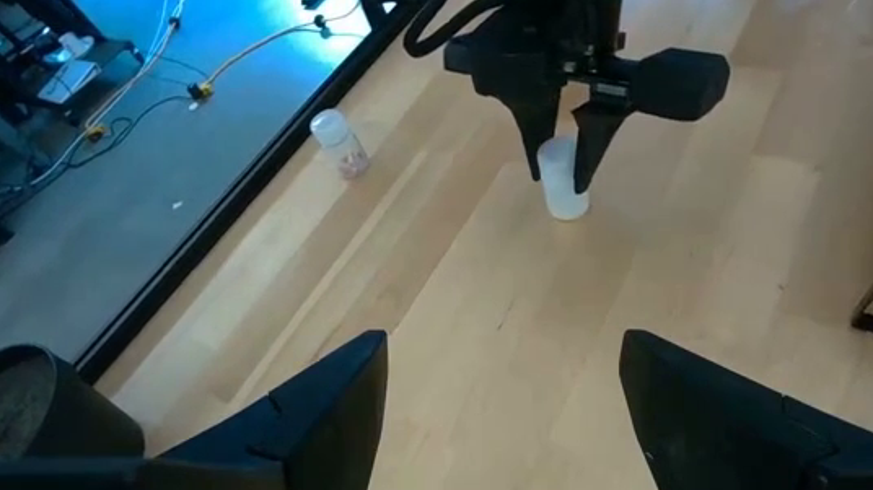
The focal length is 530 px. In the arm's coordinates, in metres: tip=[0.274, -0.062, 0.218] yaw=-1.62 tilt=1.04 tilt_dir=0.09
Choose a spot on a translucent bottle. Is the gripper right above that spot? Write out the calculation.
Translucent bottle: at (556, 155)
Where the gripper would land: below the image
Error right in the image ≈ 0.028 m
Error up in the image ≈ 0.250 m
Image right, in the arm's axes = (cos(yaw), sin(yaw)) = (cos(-1.62), sin(-1.62)) = (-0.049, -0.999)
Image up, in the arm's axes = (-sin(yaw), cos(yaw)) = (0.999, -0.049)
Move = error right · image right + error up · image up = 0.028 · (-0.049, -0.999) + 0.250 · (0.999, -0.049) = (0.248, -0.040) m
New position = tip + move = (0.274, -0.062) + (0.248, -0.040) = (0.522, -0.102) m
Distance to move = √(0.248² + (-0.040)²) = 0.251 m
Lined up (within 0.02 m)? 0.251 ≥ 0.02, so no
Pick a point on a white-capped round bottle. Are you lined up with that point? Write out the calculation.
White-capped round bottle: at (336, 135)
Where the gripper would land: below the image
Error right in the image ≈ -0.164 m
Error up in the image ≈ 0.350 m
Image right, in the arm's axes = (cos(yaw), sin(yaw)) = (cos(-1.62), sin(-1.62)) = (-0.049, -0.999)
Image up, in the arm's axes = (-sin(yaw), cos(yaw)) = (0.999, -0.049)
Move = error right · image right + error up · image up = -0.164 · (-0.049, -0.999) + 0.350 · (0.999, -0.049) = (0.358, 0.147) m
New position = tip + move = (0.274, -0.062) + (0.358, 0.147) = (0.632, 0.085) m
Distance to move = √(0.358² + 0.147²) = 0.387 m
Lined up (within 0.02 m)? 0.387 ≥ 0.02, so no
